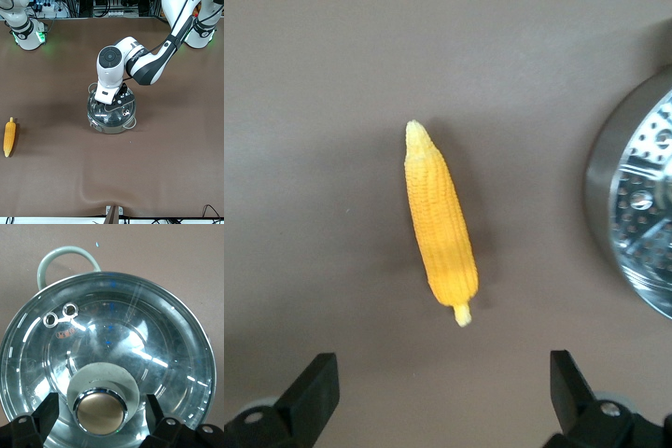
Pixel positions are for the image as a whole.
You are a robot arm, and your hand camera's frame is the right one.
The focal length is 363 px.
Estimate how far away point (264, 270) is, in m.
0.402
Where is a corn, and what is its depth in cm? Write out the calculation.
Location: (439, 224)
Edges: (410, 121), (466, 324)
Apparent size = √((466 - 410)² + (324 - 121)²) = 211 px
Real size ≈ 21.0 cm
Depth = focal length × real size / apparent size = 363 × 21.0 / 211 = 36.1 cm
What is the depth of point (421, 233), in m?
0.345
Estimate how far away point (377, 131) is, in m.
0.352
